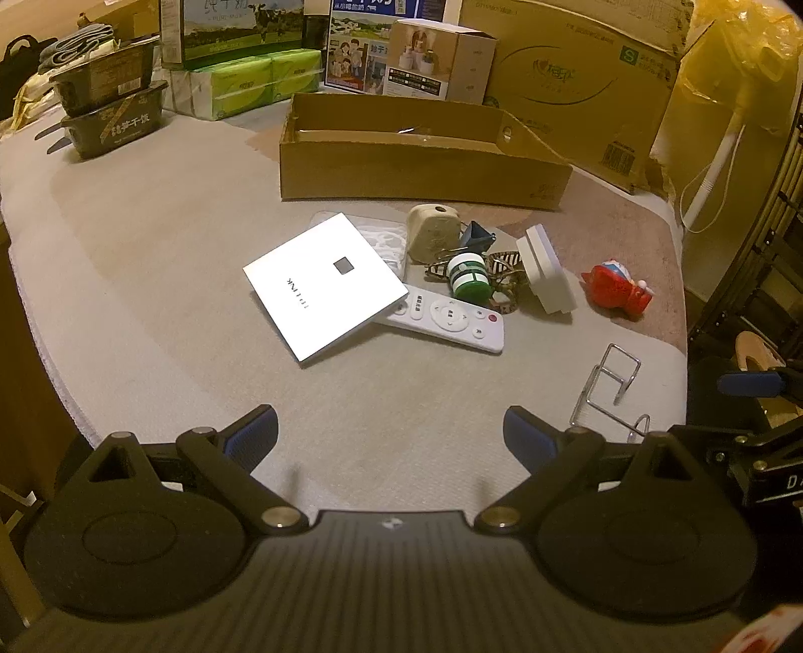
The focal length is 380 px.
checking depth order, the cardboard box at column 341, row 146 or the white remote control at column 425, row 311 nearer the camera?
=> white remote control
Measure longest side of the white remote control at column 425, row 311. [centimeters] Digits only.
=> 8.6
